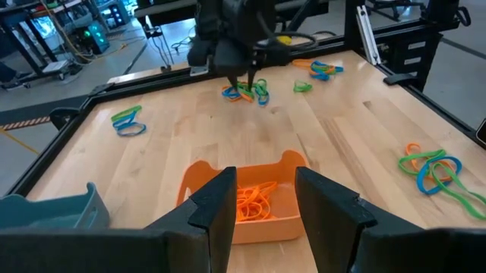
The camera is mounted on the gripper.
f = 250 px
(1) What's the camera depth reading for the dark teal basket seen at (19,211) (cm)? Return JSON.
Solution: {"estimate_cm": 34.9}
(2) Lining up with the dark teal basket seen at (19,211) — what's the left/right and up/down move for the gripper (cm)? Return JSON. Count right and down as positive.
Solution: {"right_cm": -33.4, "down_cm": 16.1}
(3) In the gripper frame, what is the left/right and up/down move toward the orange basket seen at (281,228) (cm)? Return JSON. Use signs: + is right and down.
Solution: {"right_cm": 2.7, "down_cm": 11.8}
